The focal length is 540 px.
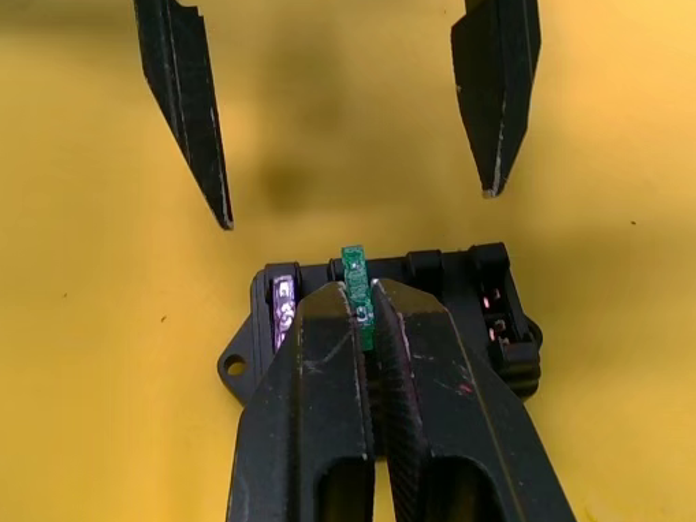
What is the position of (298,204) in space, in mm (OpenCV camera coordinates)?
(-14, -17, 155)

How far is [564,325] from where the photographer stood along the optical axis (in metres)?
0.142

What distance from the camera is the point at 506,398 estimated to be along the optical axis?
6.8 cm

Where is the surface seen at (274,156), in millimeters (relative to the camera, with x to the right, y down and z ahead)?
(-22, -32, 163)

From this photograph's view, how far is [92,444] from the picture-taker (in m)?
0.120

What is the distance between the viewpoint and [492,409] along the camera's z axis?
2.61 inches

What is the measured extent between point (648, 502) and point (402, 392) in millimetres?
88

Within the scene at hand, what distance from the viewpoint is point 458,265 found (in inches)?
5.13

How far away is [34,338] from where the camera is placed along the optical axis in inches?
5.14

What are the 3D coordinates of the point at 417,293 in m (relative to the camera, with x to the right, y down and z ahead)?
(0.012, 0.005, 0.093)

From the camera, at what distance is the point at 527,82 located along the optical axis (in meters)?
0.132

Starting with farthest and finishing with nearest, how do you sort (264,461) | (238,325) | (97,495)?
(238,325), (97,495), (264,461)

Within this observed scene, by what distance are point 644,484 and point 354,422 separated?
95 millimetres

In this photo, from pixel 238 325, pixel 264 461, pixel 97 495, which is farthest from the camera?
pixel 238 325

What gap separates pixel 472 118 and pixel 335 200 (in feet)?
0.143

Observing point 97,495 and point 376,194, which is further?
point 376,194

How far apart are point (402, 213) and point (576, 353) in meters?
0.058

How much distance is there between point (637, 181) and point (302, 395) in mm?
140

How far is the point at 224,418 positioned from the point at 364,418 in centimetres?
7.1

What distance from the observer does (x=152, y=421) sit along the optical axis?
123 mm

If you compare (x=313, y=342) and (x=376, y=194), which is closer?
(x=313, y=342)

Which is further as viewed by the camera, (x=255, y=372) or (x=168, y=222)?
(x=168, y=222)

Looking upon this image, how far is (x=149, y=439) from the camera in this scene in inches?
4.77
